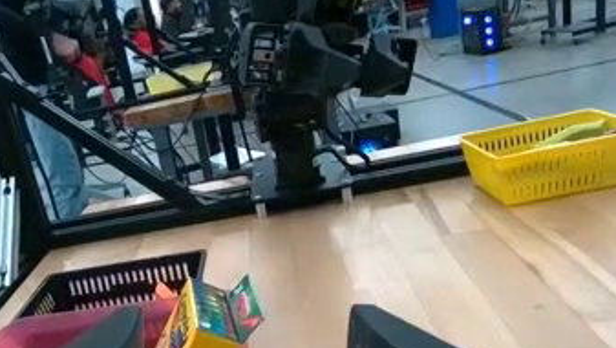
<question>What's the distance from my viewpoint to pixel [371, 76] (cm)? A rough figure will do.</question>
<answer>60 cm.</answer>
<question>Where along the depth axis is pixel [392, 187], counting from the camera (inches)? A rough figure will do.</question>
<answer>Roughly 30 in from the viewpoint.</answer>
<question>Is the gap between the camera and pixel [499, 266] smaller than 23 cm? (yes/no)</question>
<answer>No</answer>
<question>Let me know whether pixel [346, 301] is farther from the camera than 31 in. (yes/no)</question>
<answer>No</answer>
